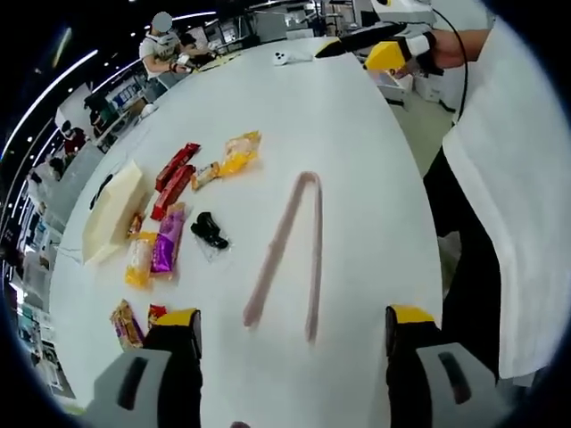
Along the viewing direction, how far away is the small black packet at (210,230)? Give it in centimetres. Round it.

17

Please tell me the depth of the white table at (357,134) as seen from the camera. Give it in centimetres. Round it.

21

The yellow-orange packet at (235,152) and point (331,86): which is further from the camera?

point (331,86)

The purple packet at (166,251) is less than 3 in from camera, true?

Nope

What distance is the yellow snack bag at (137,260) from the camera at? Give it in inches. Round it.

6

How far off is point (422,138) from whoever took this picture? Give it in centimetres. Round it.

123

